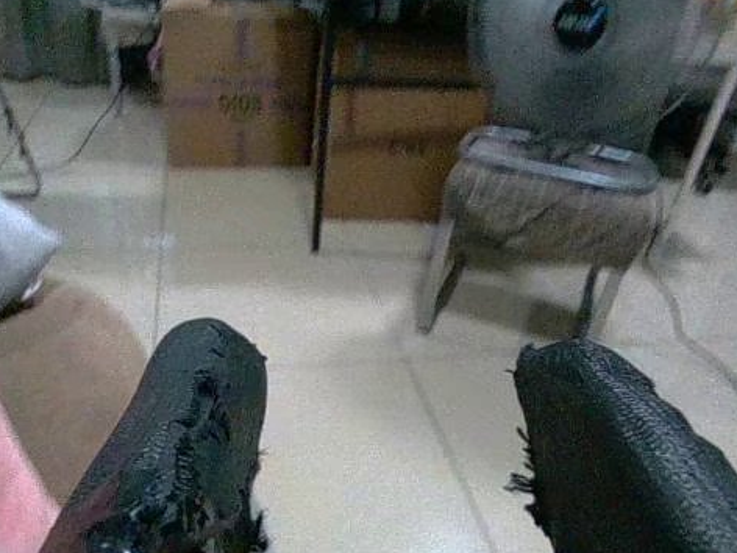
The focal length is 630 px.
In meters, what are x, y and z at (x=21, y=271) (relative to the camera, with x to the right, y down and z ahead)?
(-0.428, -0.006, 0.768)

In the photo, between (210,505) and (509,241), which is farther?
(509,241)

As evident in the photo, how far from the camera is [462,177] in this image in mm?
1278

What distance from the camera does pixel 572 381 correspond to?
0.083 m

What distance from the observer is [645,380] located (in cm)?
8.6

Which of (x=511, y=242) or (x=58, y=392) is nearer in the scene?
(x=58, y=392)

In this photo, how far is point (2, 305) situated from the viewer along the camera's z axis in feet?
2.503

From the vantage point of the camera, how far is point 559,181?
1240 millimetres

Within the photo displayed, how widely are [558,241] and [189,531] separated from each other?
4.080 ft

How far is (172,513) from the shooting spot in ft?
0.193

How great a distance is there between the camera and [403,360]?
1376 mm

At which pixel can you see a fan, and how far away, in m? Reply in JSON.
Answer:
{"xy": [584, 27], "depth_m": 1.183}

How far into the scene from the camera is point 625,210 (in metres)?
1.199

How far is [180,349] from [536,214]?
47.55 inches

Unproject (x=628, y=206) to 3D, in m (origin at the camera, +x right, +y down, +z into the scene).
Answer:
(0.478, -0.127, 1.200)

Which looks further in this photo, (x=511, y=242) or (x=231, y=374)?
(x=511, y=242)

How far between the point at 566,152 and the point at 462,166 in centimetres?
25.5

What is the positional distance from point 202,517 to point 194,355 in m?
0.024
